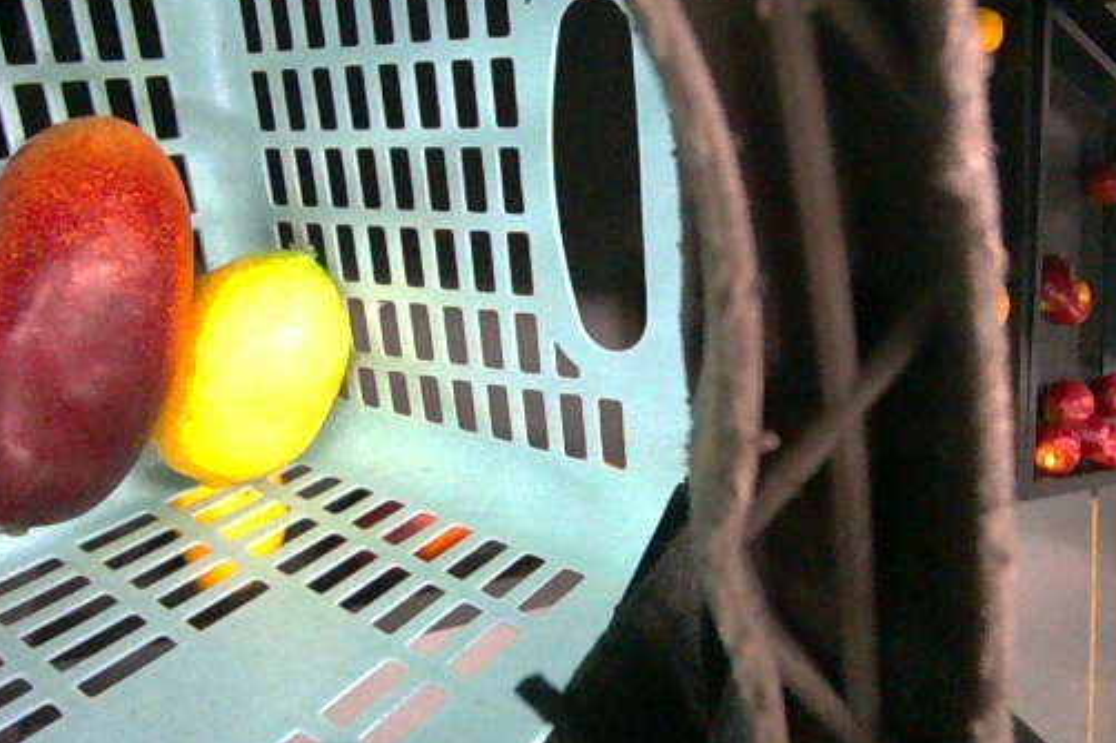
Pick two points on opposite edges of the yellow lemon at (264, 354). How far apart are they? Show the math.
True span ≈ 8.0 cm
Endpoints: (229, 480), (294, 251)
Span in the image = sqrt((294 - 229)^2 + (480 - 251)^2) = 238 px
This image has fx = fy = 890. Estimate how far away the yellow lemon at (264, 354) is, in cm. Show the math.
Distance = focal length * true span / span in the image = 890 * 8.0 / 238 = 29.9 cm
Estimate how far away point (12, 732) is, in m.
0.21
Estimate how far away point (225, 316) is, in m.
0.28
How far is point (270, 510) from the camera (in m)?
0.29
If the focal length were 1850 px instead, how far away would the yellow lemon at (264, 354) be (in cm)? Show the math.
Distance = focal length * true span / span in the image = 1850 * 8.0 / 238 = 62.2 cm
